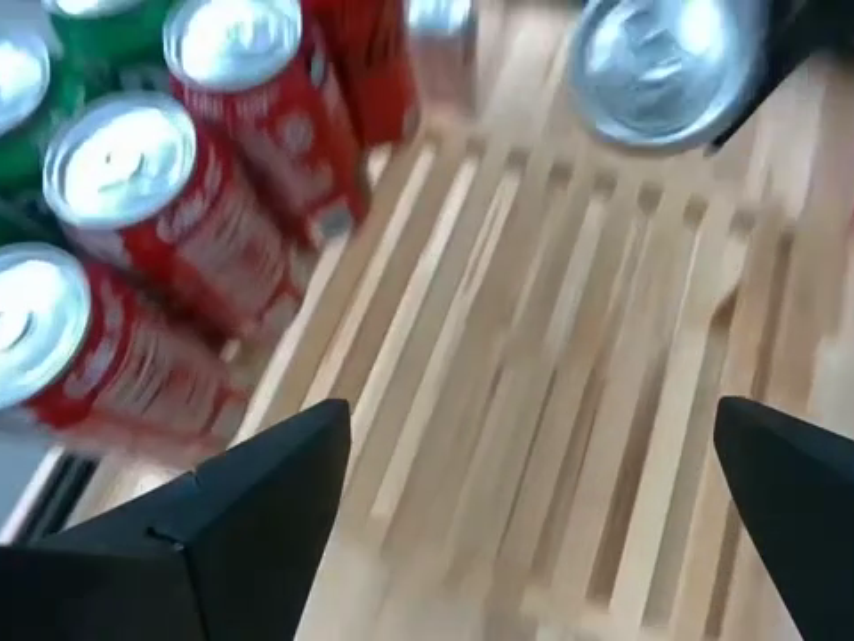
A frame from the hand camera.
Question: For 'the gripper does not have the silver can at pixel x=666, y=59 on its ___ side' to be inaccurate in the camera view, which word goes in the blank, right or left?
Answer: right

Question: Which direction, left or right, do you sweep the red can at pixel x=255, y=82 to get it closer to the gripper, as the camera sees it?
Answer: right

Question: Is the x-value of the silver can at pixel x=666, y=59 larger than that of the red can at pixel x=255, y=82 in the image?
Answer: yes

